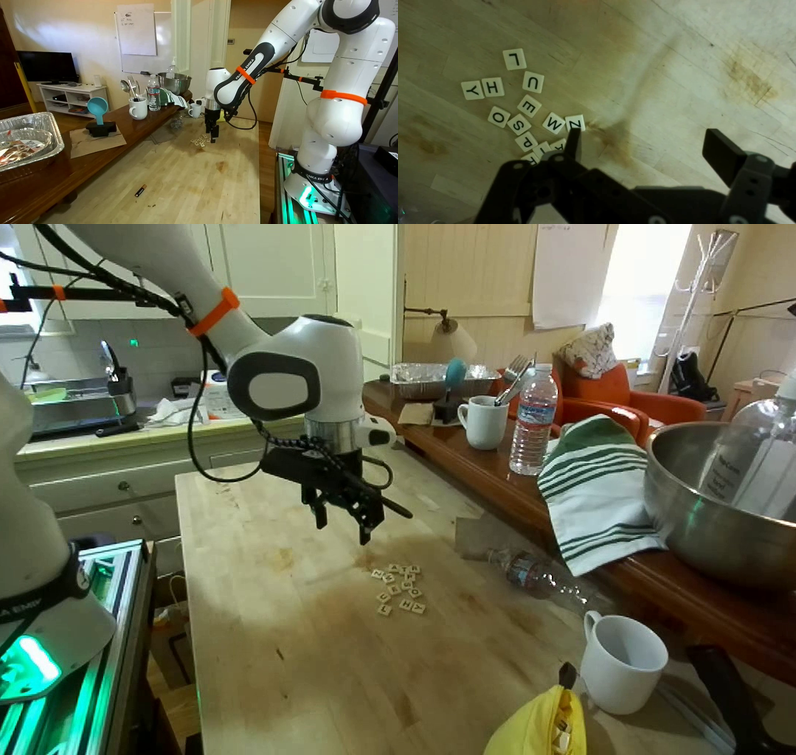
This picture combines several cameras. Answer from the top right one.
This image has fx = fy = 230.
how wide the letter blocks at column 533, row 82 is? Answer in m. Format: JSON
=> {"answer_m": 0.019}
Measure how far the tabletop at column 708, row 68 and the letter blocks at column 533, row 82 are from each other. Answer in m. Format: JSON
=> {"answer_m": 0.172}
